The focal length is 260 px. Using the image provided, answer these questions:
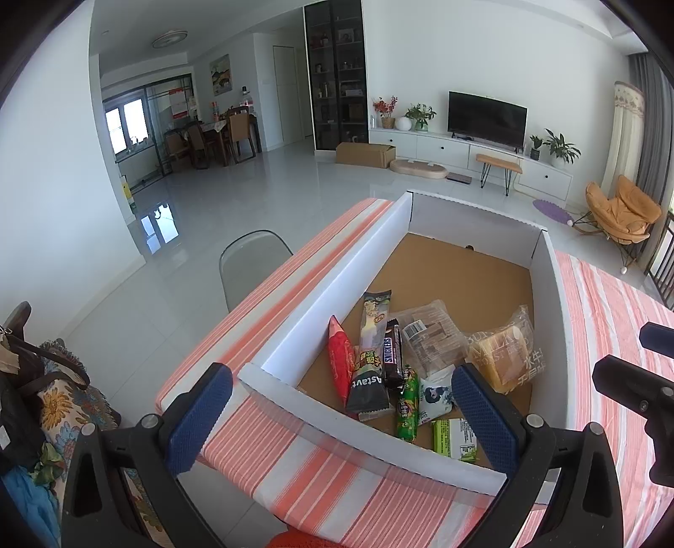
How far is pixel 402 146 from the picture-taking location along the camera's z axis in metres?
2.55

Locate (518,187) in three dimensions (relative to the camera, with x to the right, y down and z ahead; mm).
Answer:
(1858, -1058, 2082)

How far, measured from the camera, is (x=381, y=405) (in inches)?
9.15

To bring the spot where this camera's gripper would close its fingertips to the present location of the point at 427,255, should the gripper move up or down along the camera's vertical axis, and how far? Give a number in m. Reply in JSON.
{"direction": "up", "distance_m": 0.100}

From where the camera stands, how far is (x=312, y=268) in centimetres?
46.9

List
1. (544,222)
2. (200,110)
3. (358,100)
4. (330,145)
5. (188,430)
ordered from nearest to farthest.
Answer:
(188,430), (544,222), (358,100), (330,145), (200,110)

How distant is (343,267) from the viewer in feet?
1.05

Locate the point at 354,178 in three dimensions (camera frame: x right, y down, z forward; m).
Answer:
(0.134, -1.084, 2.387)

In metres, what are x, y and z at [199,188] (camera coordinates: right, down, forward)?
(-1.766, -1.252, 2.721)

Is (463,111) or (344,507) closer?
(344,507)

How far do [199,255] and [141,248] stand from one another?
2.529ft

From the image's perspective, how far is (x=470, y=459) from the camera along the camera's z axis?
0.20m

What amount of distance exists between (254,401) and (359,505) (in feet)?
0.56

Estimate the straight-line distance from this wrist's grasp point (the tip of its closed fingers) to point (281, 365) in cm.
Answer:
14.3

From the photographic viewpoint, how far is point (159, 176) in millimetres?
3654

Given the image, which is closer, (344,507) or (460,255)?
(344,507)

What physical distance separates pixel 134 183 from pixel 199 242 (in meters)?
3.62

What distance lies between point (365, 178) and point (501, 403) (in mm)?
2586

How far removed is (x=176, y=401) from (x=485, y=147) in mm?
2912

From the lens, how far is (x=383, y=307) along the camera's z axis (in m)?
0.37

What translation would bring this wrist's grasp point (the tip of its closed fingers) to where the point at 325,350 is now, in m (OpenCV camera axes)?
(-0.020, 0.047, 0.208)

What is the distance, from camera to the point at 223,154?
127.92 inches

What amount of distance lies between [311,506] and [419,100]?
10.550ft

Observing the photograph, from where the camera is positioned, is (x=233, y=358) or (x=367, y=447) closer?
(x=367, y=447)

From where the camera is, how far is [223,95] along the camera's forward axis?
332.9 cm

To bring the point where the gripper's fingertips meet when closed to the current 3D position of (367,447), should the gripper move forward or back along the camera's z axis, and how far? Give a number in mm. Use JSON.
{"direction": "forward", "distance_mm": 32}

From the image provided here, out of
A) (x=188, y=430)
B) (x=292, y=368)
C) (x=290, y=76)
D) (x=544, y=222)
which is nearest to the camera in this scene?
(x=188, y=430)
